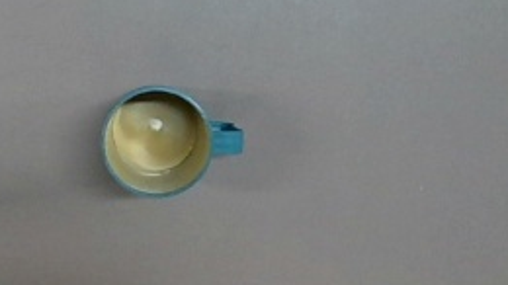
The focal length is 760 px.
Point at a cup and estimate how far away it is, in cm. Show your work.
Location: (163, 141)
Edges: (112, 172), (203, 109)
Size in pixels = sqrt((203 - 112)^2 + (172 - 109)^2) = 111 px
Actual size ≈ 9.2 cm
Distance from the camera = focal length * actual size / size in pixels = 760 * 9.2 / 111 = 63.0 cm
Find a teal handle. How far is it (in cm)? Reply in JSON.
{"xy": [227, 137], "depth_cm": 61.7}
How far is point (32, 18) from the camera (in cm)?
62.8
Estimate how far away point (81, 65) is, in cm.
63.6
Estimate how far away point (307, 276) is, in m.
0.672
